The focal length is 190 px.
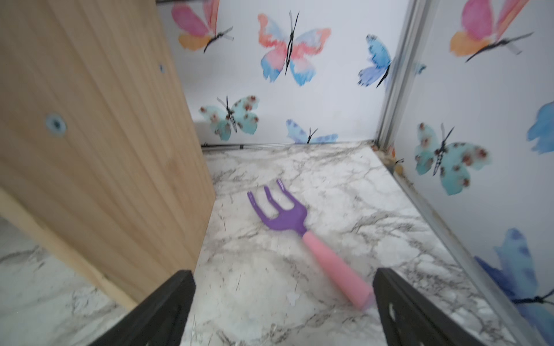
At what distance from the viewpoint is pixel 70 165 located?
0.11 m

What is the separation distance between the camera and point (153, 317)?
2.83 inches

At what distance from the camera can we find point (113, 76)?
0.472 ft

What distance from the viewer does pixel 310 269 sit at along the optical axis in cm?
25.0

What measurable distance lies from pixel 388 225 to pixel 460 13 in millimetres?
321

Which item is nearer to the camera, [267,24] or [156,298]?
[156,298]

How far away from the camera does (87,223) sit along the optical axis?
11.9cm

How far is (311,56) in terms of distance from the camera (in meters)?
0.41

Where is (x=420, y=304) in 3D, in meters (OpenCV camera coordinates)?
(0.053, 0.046, 0.072)

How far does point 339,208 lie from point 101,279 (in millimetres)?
294

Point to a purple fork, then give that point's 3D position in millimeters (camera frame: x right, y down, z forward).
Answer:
[282,215], at (7, 66, 311)

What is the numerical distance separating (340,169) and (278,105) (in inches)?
8.12

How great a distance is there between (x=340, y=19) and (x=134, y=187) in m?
0.43

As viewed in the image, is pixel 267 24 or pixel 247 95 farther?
pixel 247 95

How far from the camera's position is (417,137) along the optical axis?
0.40 metres

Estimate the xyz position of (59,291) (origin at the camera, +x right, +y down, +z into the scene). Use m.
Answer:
(-0.278, 0.141, 0.245)

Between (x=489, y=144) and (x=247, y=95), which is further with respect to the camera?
(x=247, y=95)

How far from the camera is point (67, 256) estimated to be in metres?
0.11
